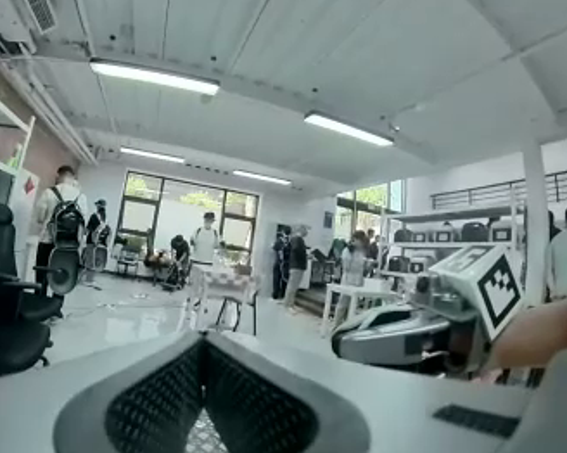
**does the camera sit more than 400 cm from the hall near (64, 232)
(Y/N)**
N

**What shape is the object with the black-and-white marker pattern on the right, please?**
It is shaped like a cube, with flat square faces.

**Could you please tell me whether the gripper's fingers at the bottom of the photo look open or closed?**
They look closed, meeting at the tips.

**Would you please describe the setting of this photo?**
A bright indoor workspace with several people.

